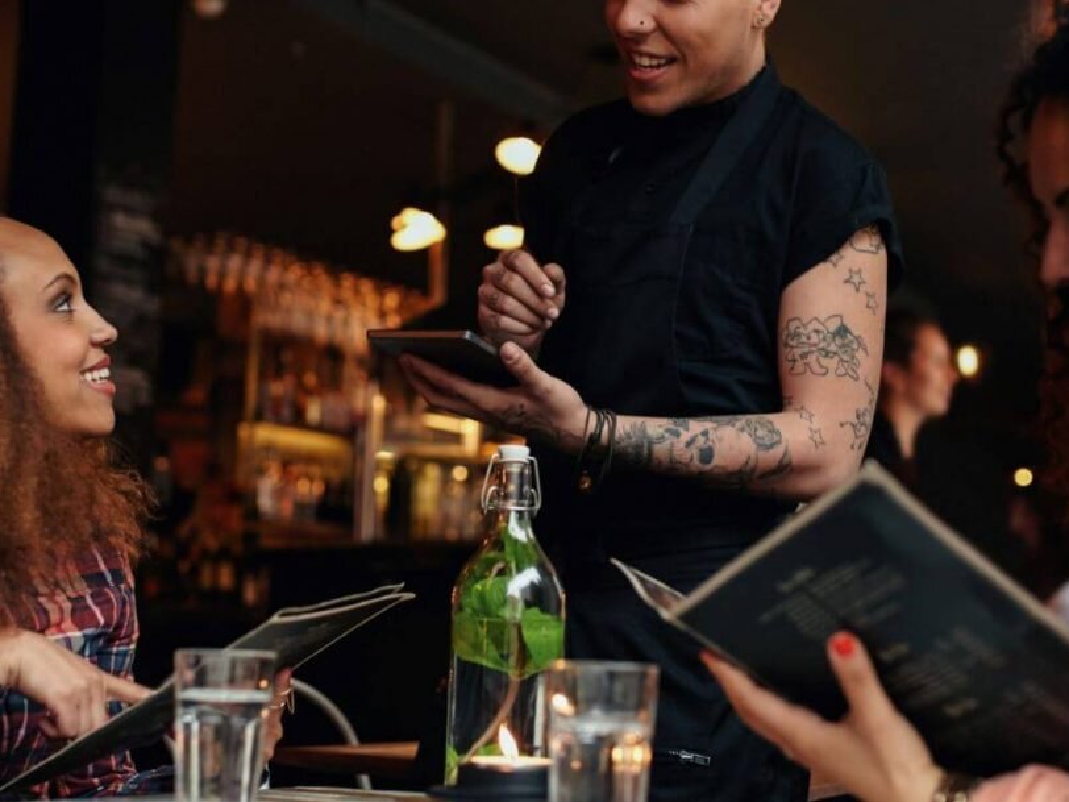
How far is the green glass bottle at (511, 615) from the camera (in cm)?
189.5
